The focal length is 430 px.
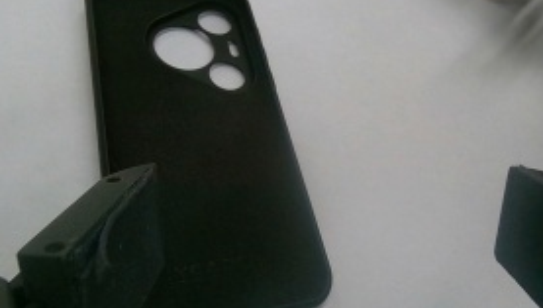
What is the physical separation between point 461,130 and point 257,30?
12.8cm

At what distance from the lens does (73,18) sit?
0.673 feet

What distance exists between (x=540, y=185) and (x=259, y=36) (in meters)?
0.169

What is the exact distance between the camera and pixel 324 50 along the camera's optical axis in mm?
245

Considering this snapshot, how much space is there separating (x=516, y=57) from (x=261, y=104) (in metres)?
0.207

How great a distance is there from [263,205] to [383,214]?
0.059m

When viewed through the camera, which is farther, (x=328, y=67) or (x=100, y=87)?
(x=328, y=67)

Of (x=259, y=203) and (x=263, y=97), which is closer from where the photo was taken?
(x=259, y=203)

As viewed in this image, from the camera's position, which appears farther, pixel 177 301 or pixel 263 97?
pixel 263 97

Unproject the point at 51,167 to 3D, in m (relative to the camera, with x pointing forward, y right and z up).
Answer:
(0.164, -0.083, -0.005)

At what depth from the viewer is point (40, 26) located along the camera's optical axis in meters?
0.197

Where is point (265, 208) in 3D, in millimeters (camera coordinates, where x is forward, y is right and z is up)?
(176, -2, -23)

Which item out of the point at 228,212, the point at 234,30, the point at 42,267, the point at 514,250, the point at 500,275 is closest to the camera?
the point at 42,267

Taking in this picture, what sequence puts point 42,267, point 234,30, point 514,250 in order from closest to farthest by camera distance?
point 42,267, point 514,250, point 234,30

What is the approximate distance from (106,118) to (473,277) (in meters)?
0.178

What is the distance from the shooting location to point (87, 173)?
0.546ft

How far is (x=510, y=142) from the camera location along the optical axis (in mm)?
250

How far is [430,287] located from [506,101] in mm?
152

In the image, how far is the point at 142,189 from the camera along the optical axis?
91 mm

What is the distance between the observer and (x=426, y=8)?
0.299m

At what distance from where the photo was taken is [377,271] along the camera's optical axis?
7.04 inches

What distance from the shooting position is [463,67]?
0.903 feet

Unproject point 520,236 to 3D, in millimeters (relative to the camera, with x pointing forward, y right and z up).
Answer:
(90, 55, -18)
